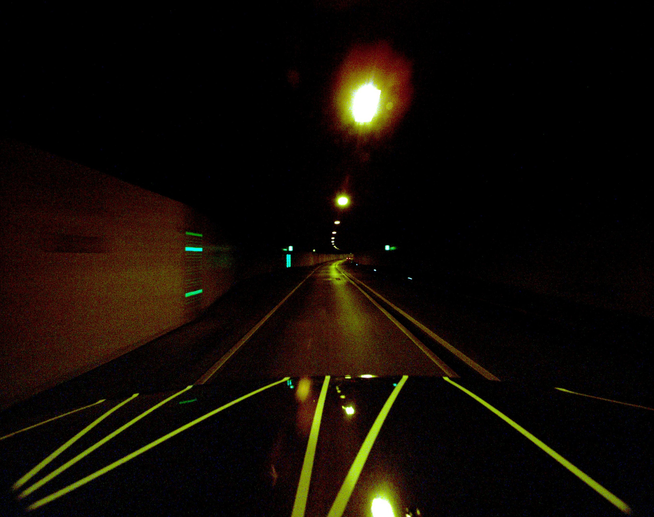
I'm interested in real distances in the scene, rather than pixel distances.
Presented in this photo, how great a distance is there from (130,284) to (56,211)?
1.34 m

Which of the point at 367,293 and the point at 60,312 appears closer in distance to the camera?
the point at 60,312

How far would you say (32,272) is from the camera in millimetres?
2392

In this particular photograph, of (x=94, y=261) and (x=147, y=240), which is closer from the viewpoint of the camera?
(x=94, y=261)

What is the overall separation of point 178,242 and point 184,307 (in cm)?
140

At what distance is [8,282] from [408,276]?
59.6ft

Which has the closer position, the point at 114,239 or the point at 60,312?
the point at 60,312

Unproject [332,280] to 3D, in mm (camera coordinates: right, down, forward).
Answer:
(287, 1394, 16272)

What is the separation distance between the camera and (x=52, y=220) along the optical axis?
100 inches

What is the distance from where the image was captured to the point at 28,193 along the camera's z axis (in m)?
2.36

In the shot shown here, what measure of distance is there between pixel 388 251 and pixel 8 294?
113 ft

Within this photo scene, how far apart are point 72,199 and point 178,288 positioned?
2.35 metres

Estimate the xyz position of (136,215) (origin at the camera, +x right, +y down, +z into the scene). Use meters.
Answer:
(-3.09, -0.74, 3.70)

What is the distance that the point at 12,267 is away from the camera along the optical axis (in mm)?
2238

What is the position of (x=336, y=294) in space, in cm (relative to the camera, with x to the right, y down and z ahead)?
(39, 149, 1034)

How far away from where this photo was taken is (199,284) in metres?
5.80

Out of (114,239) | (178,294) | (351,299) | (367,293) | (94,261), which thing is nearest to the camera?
(94,261)

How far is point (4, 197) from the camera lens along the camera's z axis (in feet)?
7.14

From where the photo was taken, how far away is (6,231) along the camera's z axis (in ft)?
7.20

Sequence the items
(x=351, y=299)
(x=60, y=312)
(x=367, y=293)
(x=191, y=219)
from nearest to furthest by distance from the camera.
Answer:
(x=60, y=312)
(x=191, y=219)
(x=351, y=299)
(x=367, y=293)

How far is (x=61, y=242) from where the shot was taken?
2643 mm

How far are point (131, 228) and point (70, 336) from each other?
1.65m

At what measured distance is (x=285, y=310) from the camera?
747 centimetres
